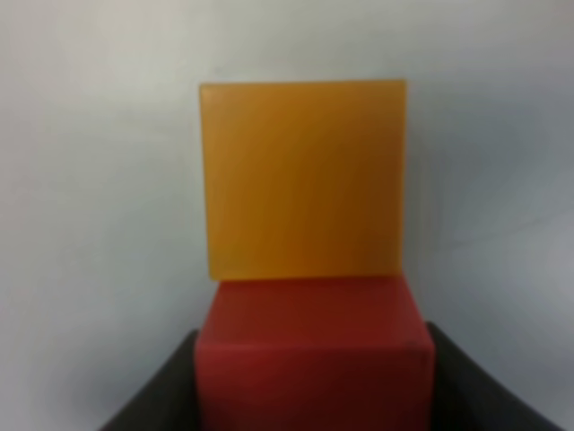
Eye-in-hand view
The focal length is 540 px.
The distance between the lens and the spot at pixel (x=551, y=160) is 15.7 cm.
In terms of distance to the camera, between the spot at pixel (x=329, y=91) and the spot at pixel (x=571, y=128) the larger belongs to the spot at pixel (x=571, y=128).
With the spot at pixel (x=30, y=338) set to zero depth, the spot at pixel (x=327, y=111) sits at -3.8 cm.
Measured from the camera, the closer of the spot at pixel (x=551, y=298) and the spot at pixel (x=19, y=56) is the spot at pixel (x=19, y=56).
